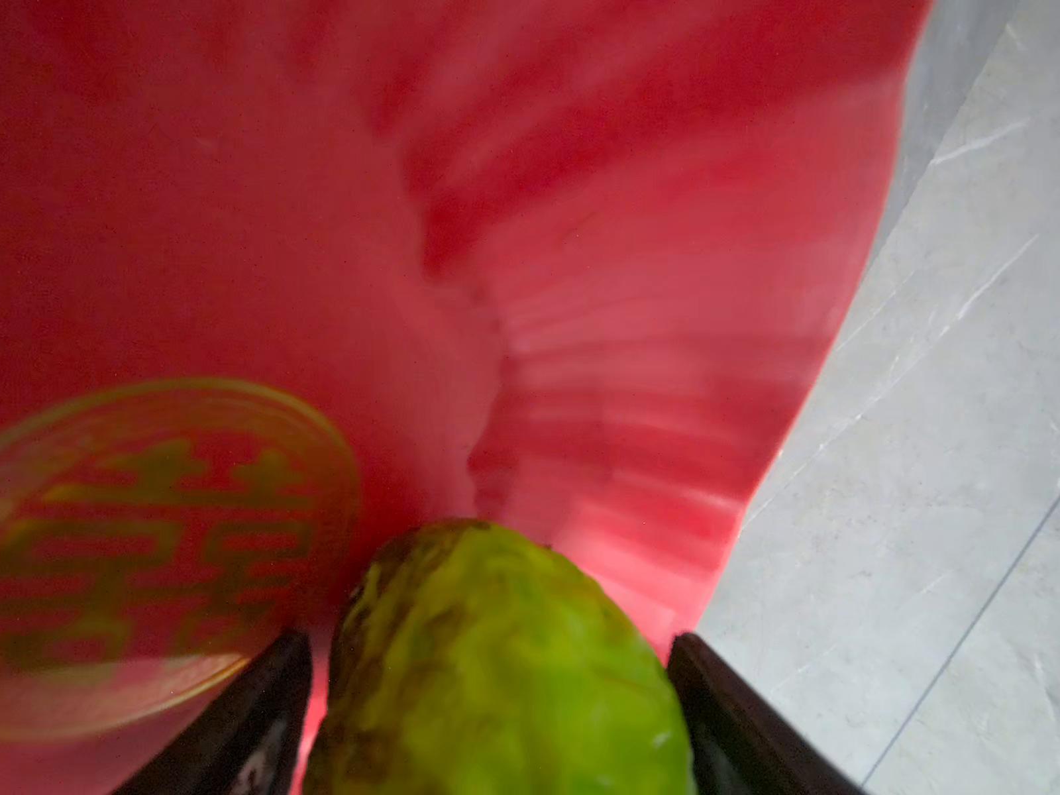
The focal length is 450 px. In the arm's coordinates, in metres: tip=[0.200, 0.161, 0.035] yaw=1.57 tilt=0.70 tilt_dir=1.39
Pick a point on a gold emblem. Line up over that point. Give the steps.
Gold emblem: pixel (110, 550)
Going straight down, the gripper lands at: (413, 559)
Gap right in the picture: about -0.046 m
Gap up in the picture: about 0.041 m
Picture right, in the arm's axes = (cos(yaw), sin(yaw)) = (cos(1.57), sin(1.57)) = (0.001, 1.000)
Picture up, in the arm's axes = (-sin(yaw), cos(yaw)) = (-1.000, 0.001)
Move = gap right * picture right + gap up * picture up = -0.046 * (0.001, 1.000) + 0.041 * (-1.000, 0.001) = (-0.041, -0.046) m
Goal = tip + move = (0.200, 0.161) + (-0.041, -0.046) = (0.159, 0.115) m
Distance to move = sqrt((-0.041)^2 + (-0.046)^2) = 0.062 m
Lined up before the move (within 0.02 m)? 0.062 >= 0.02, so no
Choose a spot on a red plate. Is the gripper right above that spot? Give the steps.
Red plate: pixel (228, 206)
Going straight down, the gripper lands at: (413, 559)
Gap right in the picture: about -0.019 m
Gap up in the picture: about 0.082 m
Picture right, in the arm's axes = (cos(yaw), sin(yaw)) = (cos(1.57), sin(1.57)) = (0.001, 1.000)
Picture up, in the arm's axes = (-sin(yaw), cos(yaw)) = (-1.000, 0.001)
Move = gap right * picture right + gap up * picture up = -0.019 * (0.001, 1.000) + 0.082 * (-1.000, 0.001) = (-0.082, -0.019) m
Goal = tip + move = (0.200, 0.161) + (-0.082, -0.019) = (0.118, 0.142) m
Distance to move = sqrt((-0.082)^2 + (-0.019)^2) = 0.084 m
Lined up (within 0.02 m)? 0.084 >= 0.02, so no
